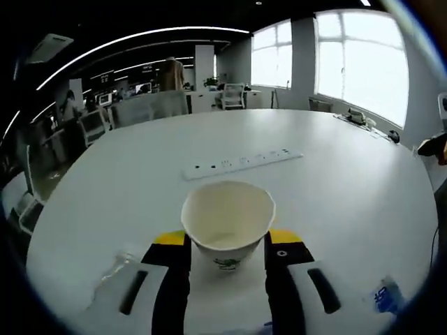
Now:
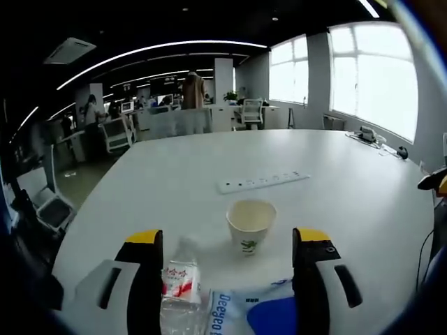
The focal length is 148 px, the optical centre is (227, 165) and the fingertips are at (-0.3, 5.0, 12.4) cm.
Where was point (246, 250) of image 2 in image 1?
[224, 268]
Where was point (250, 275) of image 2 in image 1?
[233, 303]
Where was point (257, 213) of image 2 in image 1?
[230, 200]
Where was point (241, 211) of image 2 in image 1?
[208, 200]
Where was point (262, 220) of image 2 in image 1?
[237, 212]
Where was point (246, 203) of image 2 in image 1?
[215, 187]
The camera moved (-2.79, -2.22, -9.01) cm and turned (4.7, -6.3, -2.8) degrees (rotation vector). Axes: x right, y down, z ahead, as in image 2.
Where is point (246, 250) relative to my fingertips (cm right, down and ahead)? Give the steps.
In image 1: (224, 268)
Lens distortion: large, but it has little effect on this depth
Corrected for the turn = (224, 268) rotated by (-4.7, 6.3, 2.8) degrees = (235, 288)
Shift in y = 288 - 250 = 38 px
Pixels from centre = 288 - 165 = 123 px
Depth = (focal length * move down - pixels from centre * move ahead) / shift = (148 * (-2.22) - 123 * (-9.01)) / 38 = (-328.56 - (-1108.23)) / 38 = 779.67 / 38 = 20.5 cm
Right of the camera ~ 2.9 cm
Down from the camera ~ 13.4 cm
From the fingertips = (right, down, depth) - fingertips = (2.9, 13.4, 20.5) - (-0.3, 5.0, 12.4) = (3.2, 8.4, 8.1) cm
Would the fingertips close on that exact spot? no
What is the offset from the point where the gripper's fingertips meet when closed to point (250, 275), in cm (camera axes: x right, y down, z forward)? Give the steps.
In image 1: (233, 303)
Lens distortion: too large to triangulate
Estimated depth ~ 17.9 cm
Right of the camera ~ 3.4 cm
Down from the camera ~ 16.7 cm
From the fingertips = (right, down, depth) - fingertips = (3.4, 16.7, 17.9) - (-0.3, 5.0, 12.4) = (3.7, 11.7, 5.5) cm
Would the fingertips close on that exact spot? no
